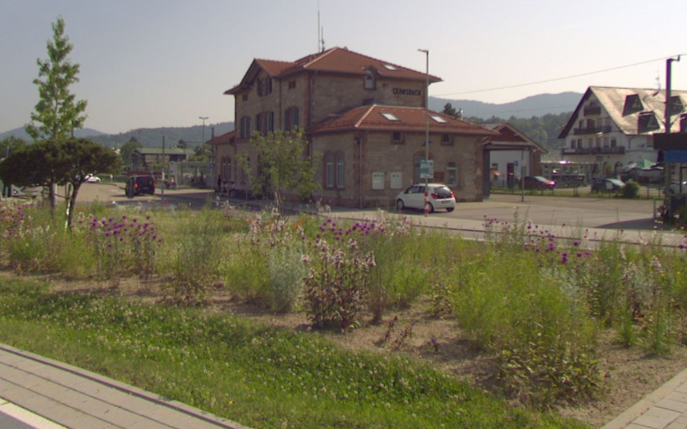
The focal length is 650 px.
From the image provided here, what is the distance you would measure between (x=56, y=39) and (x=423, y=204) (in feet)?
67.8

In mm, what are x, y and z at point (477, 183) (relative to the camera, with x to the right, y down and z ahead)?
(8267, -1968, 41602)

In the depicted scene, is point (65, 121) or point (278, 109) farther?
point (278, 109)

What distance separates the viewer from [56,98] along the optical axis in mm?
21131

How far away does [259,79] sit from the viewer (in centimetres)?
4861

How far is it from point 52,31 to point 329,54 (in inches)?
1074

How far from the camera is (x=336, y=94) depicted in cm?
4307

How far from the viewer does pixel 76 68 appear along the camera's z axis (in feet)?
69.6

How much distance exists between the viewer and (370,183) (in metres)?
37.8

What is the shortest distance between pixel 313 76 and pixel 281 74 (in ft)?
9.89

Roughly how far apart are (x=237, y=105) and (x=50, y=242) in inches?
1796

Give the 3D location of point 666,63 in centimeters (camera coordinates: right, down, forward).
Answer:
(2361, -1092, 4993)

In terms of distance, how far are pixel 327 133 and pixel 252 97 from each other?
12.7m

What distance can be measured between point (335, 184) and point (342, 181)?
1.15 meters

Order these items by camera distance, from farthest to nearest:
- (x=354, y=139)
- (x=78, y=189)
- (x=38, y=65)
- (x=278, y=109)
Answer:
1. (x=278, y=109)
2. (x=354, y=139)
3. (x=38, y=65)
4. (x=78, y=189)

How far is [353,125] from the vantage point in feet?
121

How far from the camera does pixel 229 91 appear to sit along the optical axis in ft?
177

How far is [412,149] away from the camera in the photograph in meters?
39.0

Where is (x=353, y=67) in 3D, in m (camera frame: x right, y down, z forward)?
(0.68, -9.82, 44.08)

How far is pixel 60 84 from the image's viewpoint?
2096 cm

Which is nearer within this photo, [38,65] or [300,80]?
[38,65]

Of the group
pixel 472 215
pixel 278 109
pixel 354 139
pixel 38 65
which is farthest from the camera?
pixel 278 109

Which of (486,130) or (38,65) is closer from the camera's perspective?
(38,65)
